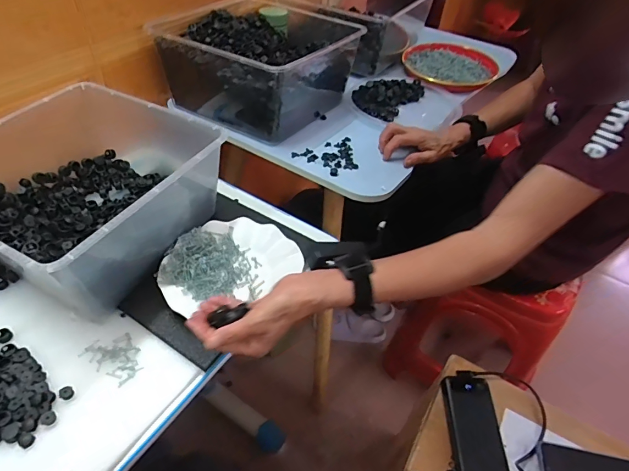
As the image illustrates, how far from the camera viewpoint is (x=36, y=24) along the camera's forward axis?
1.873 ft

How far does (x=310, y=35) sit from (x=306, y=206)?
1.652 ft

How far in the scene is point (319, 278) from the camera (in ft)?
1.387

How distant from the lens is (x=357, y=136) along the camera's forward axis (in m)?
0.758

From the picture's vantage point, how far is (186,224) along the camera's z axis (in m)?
0.591

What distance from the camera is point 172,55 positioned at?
70.0cm

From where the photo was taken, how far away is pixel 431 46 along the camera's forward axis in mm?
1092

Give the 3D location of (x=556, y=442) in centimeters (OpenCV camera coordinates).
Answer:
(37.3, 32.0, 63.9)

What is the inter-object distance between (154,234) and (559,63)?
27.08 inches

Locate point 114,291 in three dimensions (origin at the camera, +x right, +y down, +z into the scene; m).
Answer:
(-0.248, 0.069, 0.494)

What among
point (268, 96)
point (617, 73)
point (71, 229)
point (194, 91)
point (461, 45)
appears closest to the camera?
point (617, 73)

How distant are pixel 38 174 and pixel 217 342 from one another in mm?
451

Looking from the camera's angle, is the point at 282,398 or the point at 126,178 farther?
the point at 282,398

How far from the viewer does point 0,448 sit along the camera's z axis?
40.4 cm

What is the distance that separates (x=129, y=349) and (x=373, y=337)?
87.9cm

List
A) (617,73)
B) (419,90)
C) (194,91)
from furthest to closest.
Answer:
(419,90) → (194,91) → (617,73)

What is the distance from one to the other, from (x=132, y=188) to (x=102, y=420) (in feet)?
1.220

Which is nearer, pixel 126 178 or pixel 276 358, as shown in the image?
pixel 126 178

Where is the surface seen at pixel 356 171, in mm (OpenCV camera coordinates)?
(69, -106, 674)

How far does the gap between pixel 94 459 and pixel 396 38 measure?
3.603ft

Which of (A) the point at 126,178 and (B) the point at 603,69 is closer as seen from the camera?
(B) the point at 603,69

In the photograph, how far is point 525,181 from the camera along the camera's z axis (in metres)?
0.448

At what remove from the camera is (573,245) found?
0.647 meters
